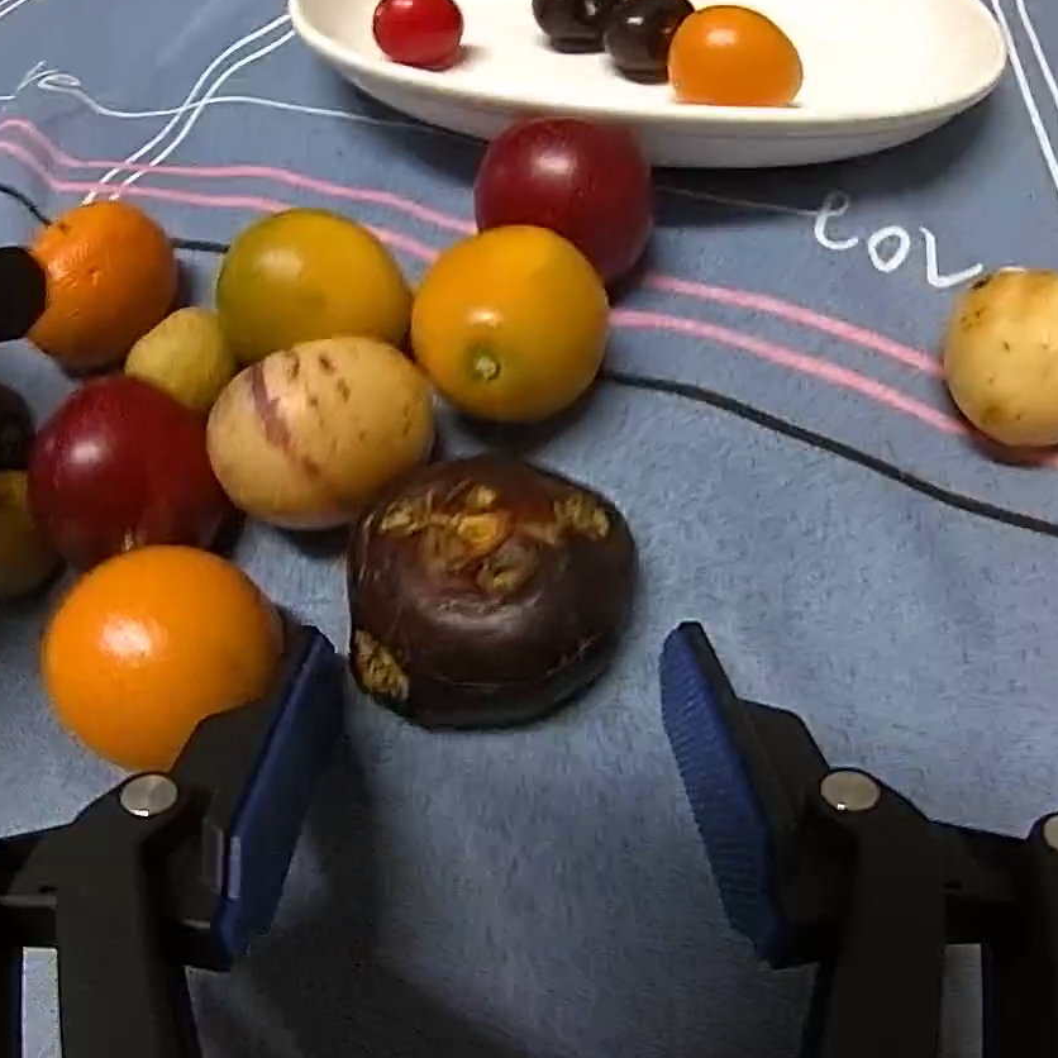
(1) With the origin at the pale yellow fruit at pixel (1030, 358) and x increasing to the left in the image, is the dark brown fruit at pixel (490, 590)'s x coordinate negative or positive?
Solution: positive
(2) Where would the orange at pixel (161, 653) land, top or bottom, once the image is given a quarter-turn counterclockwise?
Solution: bottom
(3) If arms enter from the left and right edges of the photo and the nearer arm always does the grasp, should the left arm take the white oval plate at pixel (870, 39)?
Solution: no
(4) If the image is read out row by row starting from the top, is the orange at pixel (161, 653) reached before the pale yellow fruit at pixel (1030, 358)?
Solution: no
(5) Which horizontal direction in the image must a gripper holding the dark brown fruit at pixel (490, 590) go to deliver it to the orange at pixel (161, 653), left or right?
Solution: left
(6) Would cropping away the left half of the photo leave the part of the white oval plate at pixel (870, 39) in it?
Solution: yes
